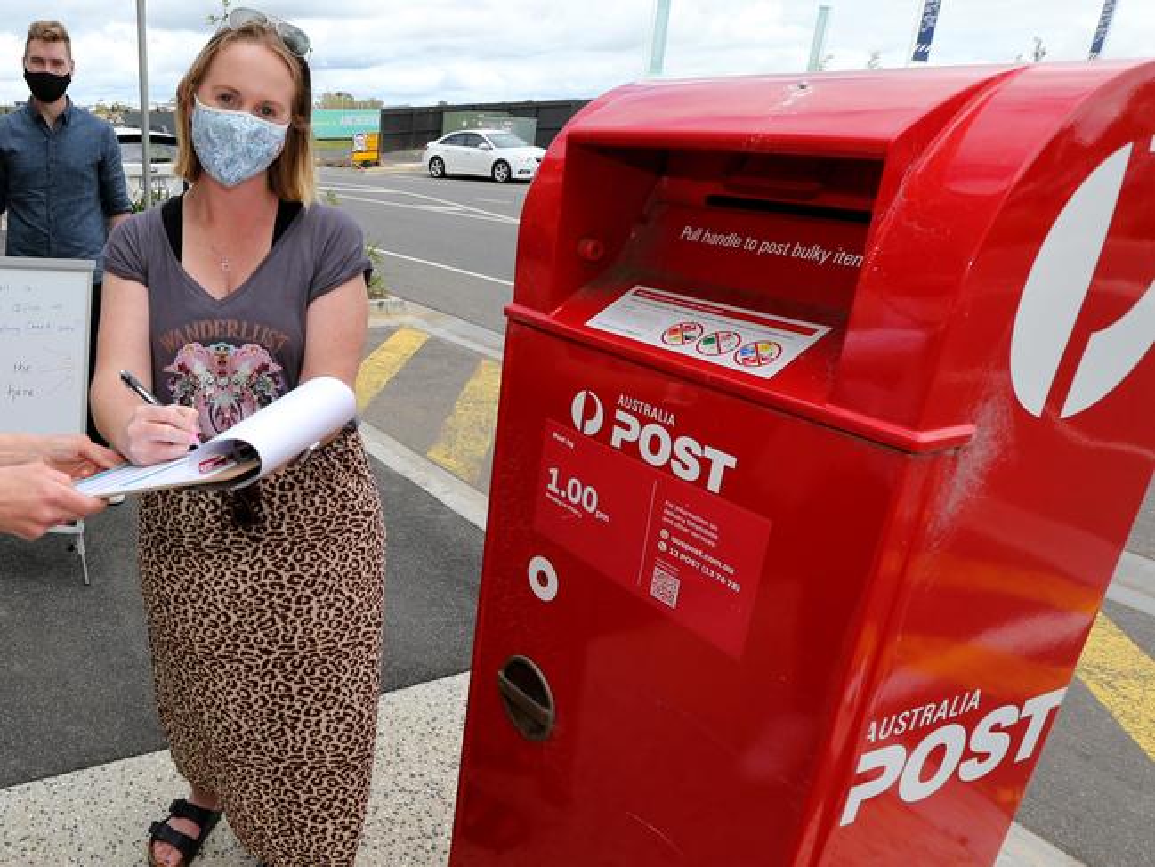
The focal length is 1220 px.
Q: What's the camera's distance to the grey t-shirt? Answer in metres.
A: 1.72
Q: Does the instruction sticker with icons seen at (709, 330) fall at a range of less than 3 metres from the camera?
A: yes
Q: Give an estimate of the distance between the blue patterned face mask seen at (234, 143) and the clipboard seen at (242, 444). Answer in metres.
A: 0.50
